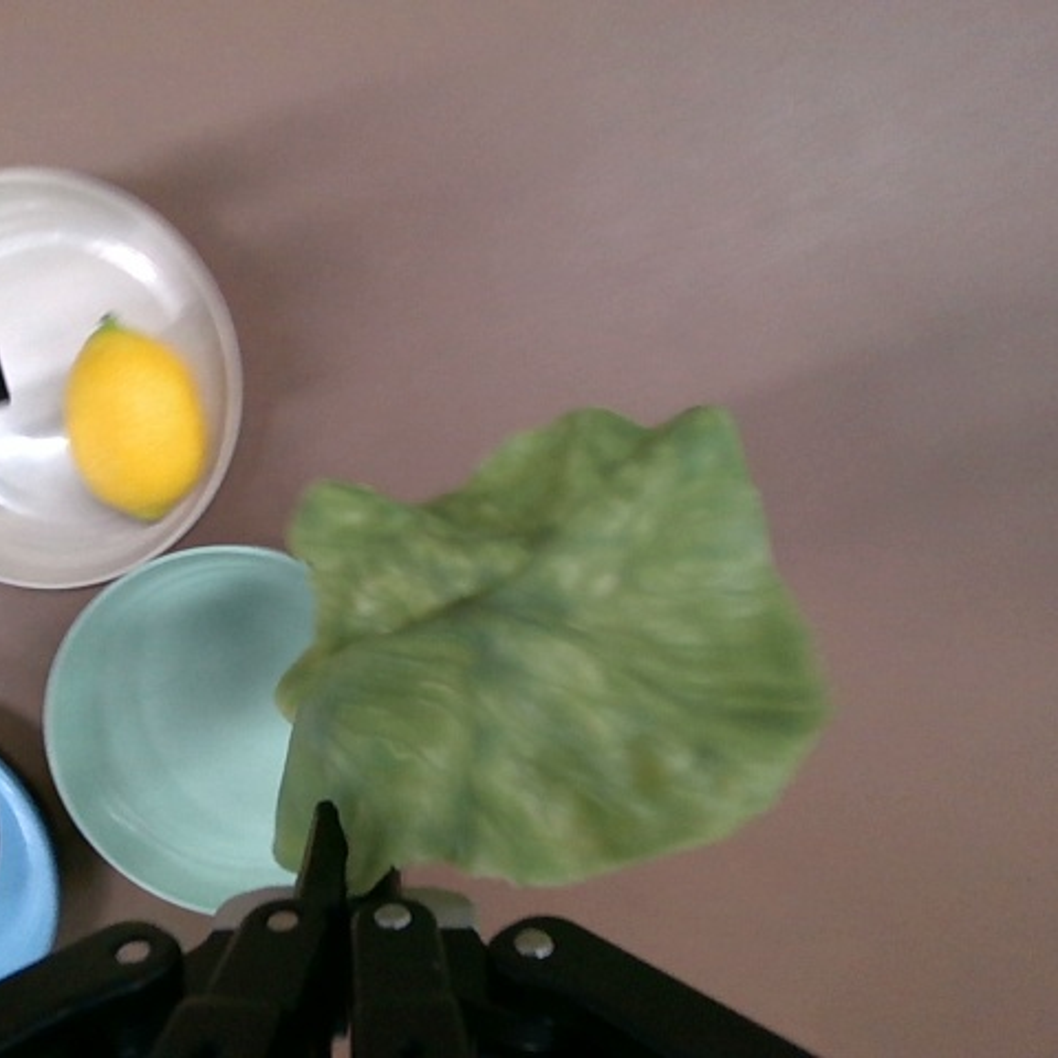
<question>For the lettuce, the stationary target, which direction must the bare mint plate near [157, 728] be moved horizontally in the image?</question>
<answer>right</answer>
<question>The lettuce is staying where it is; to get the bare mint plate near [157, 728] there, must it go farther from the camera or closer to it?</question>
<answer>closer</answer>
<question>From this view, does the lettuce appear narrower than 13 cm? Yes or no?</question>
<answer>yes</answer>
